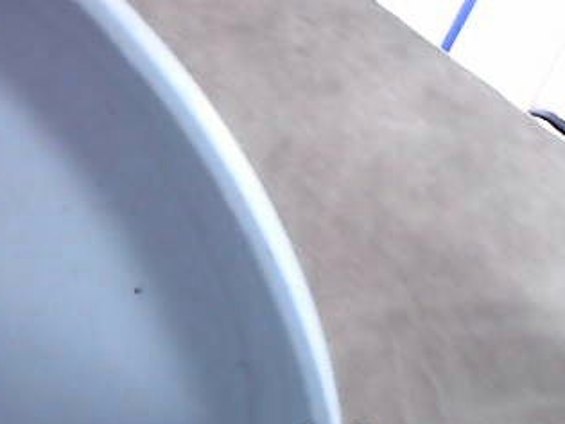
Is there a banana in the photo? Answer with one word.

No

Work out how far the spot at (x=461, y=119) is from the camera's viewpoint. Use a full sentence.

The depth at the spot at (x=461, y=119) is 71.7cm.

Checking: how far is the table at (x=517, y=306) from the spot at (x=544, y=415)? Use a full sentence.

The straight-line distance between the table at (x=517, y=306) and the spot at (x=544, y=415) is 9.0cm.

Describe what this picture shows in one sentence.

A close-up shows part of a pale bluish dish or bowl with a raised rim on a mottled grey-brown surface, with a white area and a blue strip in the top right corner.

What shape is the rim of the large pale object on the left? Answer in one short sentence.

The rim is curved, like part of a circle or oval.

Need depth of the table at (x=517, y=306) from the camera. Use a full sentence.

The camera is separated from the table at (x=517, y=306) by 58.7cm.

